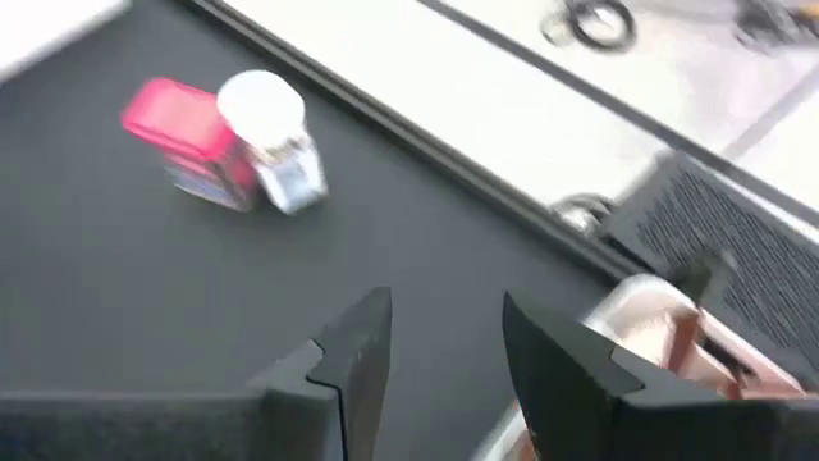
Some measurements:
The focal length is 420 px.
Q1. Can you see if the bin @ <666, 339> is left of the fingertips? Write 1 for yes and 0 for no.
A1. 0

Q2. Please report the distance between the lens and the bin @ <666, 339>.
A2. Around 0.213 metres.

